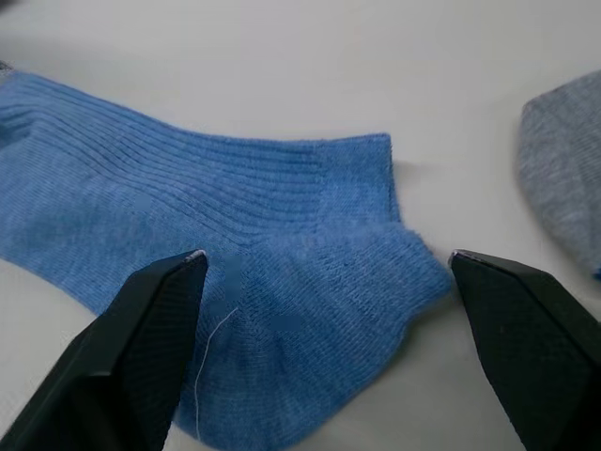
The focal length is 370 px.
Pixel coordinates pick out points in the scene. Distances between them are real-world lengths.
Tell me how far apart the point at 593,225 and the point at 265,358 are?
8.9 cm

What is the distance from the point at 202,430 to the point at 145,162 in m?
0.09

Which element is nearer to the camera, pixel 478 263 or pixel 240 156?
pixel 478 263

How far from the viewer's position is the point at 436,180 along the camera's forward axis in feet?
0.37

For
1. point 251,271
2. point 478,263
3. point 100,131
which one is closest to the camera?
point 478,263

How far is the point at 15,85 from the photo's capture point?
0.17m

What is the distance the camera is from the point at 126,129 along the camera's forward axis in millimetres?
140

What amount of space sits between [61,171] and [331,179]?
0.329ft

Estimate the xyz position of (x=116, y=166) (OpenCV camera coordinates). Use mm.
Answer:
(-65, -21, 130)

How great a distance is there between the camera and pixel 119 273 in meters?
0.11

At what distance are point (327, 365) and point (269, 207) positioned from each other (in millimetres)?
49

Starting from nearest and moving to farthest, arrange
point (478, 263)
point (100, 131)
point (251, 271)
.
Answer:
1. point (478, 263)
2. point (251, 271)
3. point (100, 131)

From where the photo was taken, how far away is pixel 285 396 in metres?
0.09

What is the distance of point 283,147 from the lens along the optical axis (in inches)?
4.67

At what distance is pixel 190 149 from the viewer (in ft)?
0.42

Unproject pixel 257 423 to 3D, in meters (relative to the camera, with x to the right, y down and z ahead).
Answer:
(-0.010, 0.046, 0.084)

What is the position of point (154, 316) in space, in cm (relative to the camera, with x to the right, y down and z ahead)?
(-2.6, 1.7, 6.6)

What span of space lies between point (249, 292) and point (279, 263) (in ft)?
0.04

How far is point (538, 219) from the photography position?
0.329 feet

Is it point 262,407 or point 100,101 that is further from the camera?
point 100,101

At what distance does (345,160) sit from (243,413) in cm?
7.4

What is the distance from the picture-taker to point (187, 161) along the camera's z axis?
12.7 centimetres
